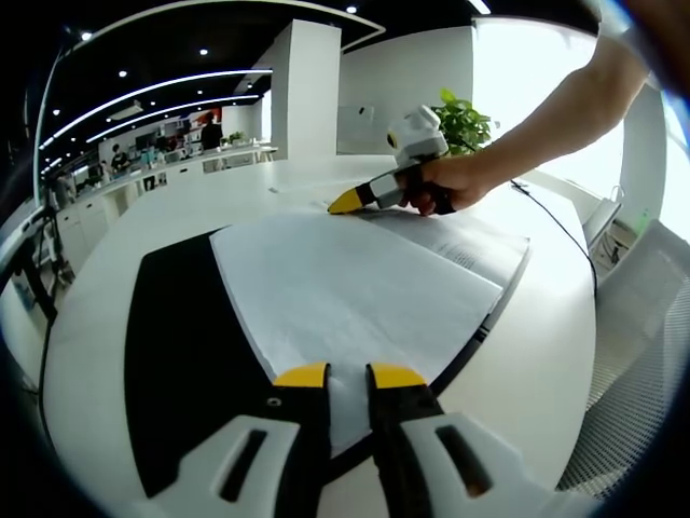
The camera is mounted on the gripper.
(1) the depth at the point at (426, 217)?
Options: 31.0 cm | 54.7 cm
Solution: 31.0 cm
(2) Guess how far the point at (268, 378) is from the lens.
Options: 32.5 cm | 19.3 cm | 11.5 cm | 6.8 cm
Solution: 11.5 cm
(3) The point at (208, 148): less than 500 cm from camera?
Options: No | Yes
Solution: Yes
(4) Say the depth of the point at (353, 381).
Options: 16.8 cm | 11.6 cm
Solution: 11.6 cm
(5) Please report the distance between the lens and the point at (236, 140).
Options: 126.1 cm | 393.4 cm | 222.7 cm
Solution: 393.4 cm
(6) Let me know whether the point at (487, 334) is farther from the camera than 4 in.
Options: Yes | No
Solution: Yes
